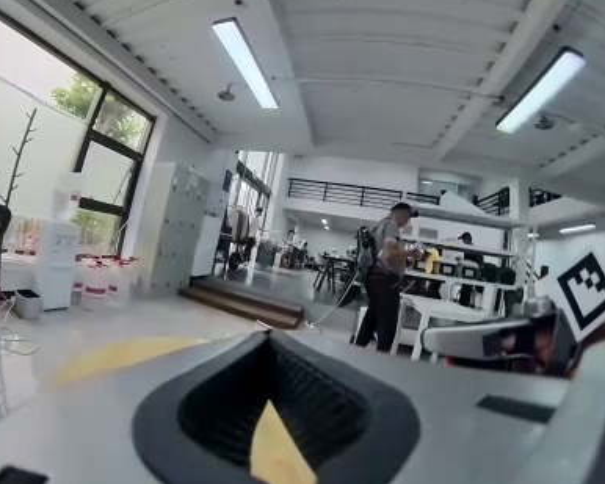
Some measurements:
Which is the far one, the table at pixel (124, 359) or the point at (398, 263)?
(a) the point at (398, 263) (b) the table at pixel (124, 359)
a
Which is at less depth: the point at (182, 180) or the point at (76, 240)?
(a) the point at (76, 240) (b) the point at (182, 180)
a
Find the distance between the point at (182, 180) and the point at (398, 263).
(a) 0.9 m (b) 2.9 m (c) 1.6 m
b
How much is the distance from the point at (152, 74) to the table at pixel (124, 359)?
(a) 5.1 m (b) 3.4 m
b
how far the point at (470, 149) from the point at (405, 105)
(a) 0.2 m (b) 0.3 m (c) 0.7 m (d) 1.5 m
d
Depth to the point at (182, 88), please.
(a) 1.5 m (b) 2.6 m
b
Relative to the camera, is the point at (470, 149) nearer than the point at (405, 105)?
(a) Yes (b) No
b
